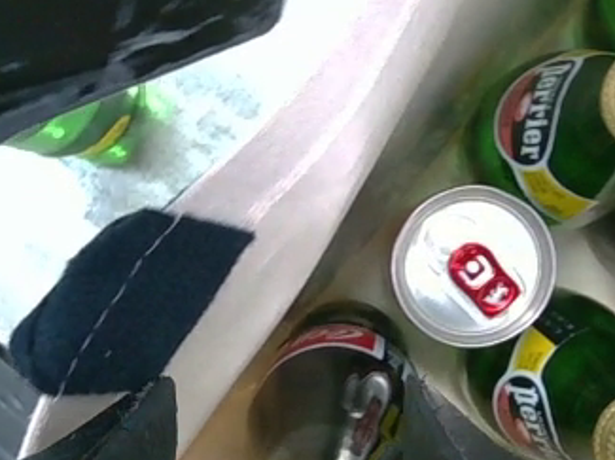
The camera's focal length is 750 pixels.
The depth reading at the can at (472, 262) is 9.3 inches.
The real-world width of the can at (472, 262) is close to 2.0 inches.
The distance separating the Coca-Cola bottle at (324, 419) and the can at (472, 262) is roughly 3.0 inches.
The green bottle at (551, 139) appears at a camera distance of 9.1 inches.
